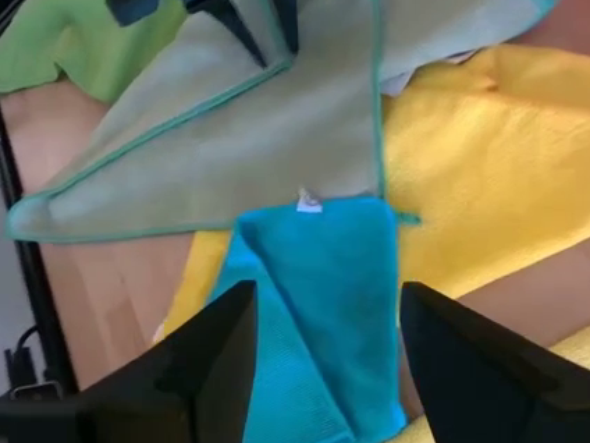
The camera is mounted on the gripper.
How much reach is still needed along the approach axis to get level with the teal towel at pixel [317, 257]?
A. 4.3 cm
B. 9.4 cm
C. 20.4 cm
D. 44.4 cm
C

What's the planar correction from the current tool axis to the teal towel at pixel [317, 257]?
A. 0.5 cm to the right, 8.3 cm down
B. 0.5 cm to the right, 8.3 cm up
A

